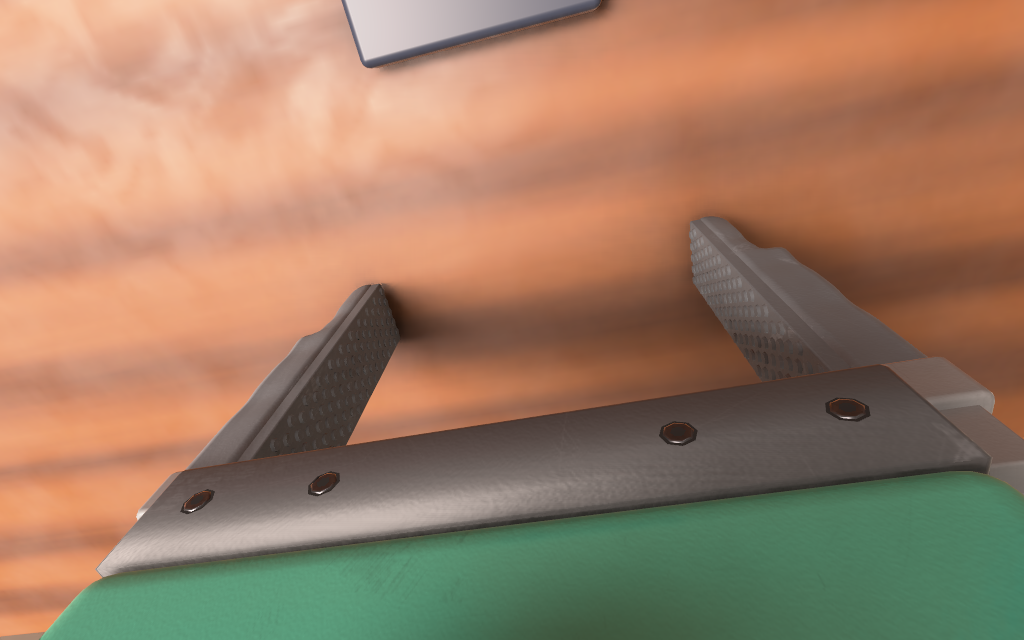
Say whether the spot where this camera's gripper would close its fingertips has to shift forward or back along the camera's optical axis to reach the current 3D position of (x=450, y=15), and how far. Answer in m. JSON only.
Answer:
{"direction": "back", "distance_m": 0.046}

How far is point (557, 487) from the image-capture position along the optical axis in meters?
0.063

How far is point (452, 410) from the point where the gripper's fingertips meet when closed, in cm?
6.7

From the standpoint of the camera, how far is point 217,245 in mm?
185

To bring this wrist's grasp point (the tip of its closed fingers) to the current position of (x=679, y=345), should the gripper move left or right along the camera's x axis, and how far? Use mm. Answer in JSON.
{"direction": "right", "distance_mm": 55}

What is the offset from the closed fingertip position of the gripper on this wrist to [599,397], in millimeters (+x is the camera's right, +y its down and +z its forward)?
(27, 45, 21)

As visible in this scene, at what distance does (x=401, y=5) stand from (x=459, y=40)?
0.058 ft

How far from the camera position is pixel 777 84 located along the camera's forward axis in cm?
15.2

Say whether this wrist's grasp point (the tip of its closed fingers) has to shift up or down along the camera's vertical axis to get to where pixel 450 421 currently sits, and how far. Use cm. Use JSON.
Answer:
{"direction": "down", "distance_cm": 5.6}

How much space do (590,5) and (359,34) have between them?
2.53 inches

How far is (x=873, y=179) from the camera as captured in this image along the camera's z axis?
0.535 feet

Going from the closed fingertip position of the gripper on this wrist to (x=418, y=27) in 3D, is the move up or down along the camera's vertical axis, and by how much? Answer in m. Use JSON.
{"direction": "up", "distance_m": 0.068}

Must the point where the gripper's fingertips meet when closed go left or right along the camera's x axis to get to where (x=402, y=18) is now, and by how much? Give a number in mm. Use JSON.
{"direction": "left", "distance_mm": 39}

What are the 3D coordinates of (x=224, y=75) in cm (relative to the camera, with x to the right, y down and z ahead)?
(-9.0, -7.6, 15.9)

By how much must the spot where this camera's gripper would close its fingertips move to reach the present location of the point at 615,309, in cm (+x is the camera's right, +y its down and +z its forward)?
(3.0, 0.9, 0.3)

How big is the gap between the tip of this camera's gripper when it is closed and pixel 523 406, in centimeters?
5.5

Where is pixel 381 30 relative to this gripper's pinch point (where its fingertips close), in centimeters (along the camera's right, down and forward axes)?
(-4.5, -6.7, -4.3)

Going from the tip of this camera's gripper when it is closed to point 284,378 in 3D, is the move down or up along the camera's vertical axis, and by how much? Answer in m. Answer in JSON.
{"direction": "down", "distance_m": 0.028}

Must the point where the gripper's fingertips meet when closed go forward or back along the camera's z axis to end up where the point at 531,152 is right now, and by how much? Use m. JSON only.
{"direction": "back", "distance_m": 0.021}
